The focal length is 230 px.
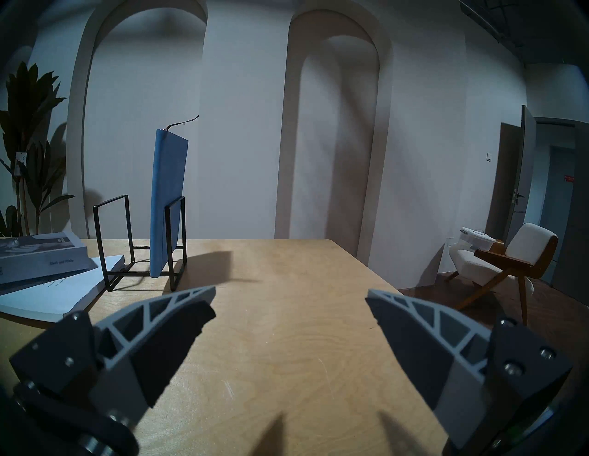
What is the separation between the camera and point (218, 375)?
21.3 centimetres

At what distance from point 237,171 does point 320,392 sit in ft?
4.302

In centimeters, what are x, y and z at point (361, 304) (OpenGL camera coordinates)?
(11.5, -12.6, -36.2)

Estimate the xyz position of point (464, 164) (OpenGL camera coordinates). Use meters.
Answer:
(1.826, 0.673, -2.127)

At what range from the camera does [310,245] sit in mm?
626

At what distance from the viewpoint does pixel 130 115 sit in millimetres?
1253

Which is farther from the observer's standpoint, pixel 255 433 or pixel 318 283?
pixel 318 283

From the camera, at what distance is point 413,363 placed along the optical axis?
0.242 ft

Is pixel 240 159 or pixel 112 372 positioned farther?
pixel 240 159

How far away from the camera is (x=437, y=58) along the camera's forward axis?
152.2cm

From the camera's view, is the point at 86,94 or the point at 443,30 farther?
the point at 443,30

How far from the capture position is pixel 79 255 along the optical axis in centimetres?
33.6

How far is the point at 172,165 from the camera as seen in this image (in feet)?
1.079

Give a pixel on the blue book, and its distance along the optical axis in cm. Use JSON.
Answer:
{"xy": [168, 197], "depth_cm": 32.6}

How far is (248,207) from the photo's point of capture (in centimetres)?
143.0

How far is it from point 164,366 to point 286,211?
1642 millimetres

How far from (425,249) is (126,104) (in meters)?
2.553

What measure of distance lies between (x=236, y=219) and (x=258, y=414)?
1.312 metres
